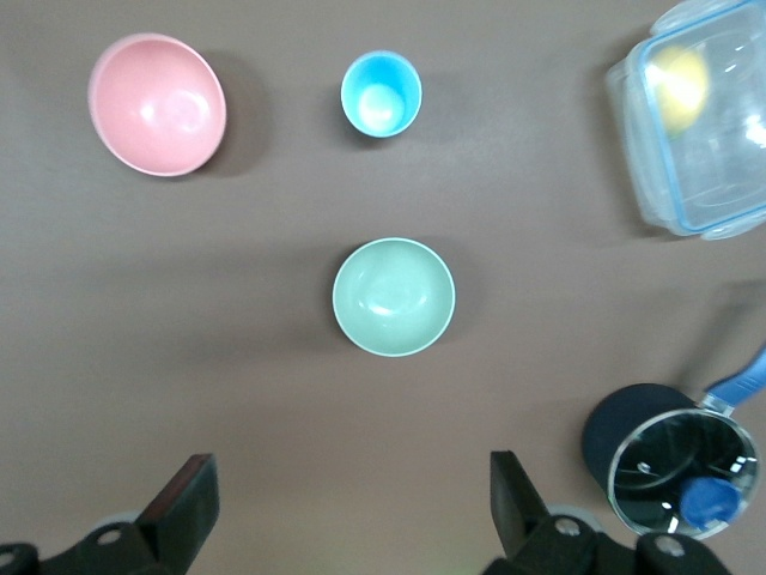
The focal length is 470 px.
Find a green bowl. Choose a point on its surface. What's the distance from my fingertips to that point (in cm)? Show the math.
Where the fingertips would meet: at (355, 458), depth: about 16.4 cm
Green bowl: at (395, 288), depth: about 54.6 cm
Forward = object depth - fingertip depth = 54.6 - 16.4 = 38.2 cm
Right of the fingertips: about 2.2 cm
Down from the fingertips: about -6.1 cm
Distance = sqrt(forward^2 + right^2 + down^2) = sqrt(38.2^2 + 2.2^2 + (-6.1)^2) = 38.7 cm
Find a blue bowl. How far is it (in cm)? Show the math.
Pixel: (381, 90)
Edge pixels: (381, 50), (381, 137)
Size in pixels = 137 - 50 = 87 px
True size: about 8.7 cm
Depth = focal length * true size / size in pixels = 470 * 8.7 / 87 = 47.0 cm
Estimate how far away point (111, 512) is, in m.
0.62
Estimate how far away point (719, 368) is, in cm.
58.3
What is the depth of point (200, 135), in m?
0.51
